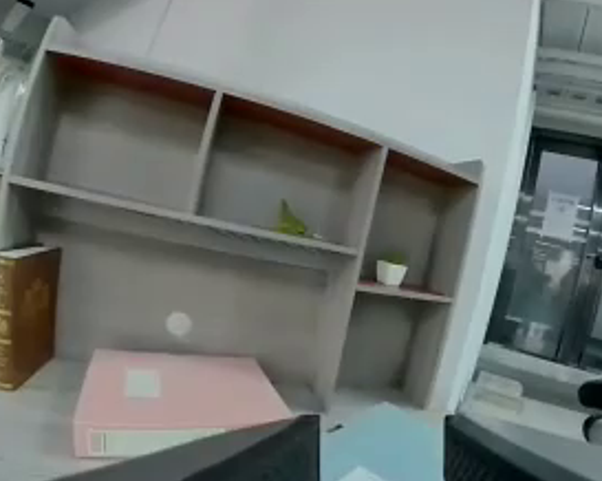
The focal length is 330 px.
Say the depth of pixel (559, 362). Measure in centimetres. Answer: 256.9 cm, roughly.
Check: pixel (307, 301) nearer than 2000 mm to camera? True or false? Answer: True.
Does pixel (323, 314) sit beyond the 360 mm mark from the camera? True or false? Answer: True.
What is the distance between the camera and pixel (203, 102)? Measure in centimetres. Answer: Close to 60.3 cm.
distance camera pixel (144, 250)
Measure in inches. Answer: Looks like 25.5 in.
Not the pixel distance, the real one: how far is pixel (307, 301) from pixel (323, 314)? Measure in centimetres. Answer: Roughly 4.6 cm.
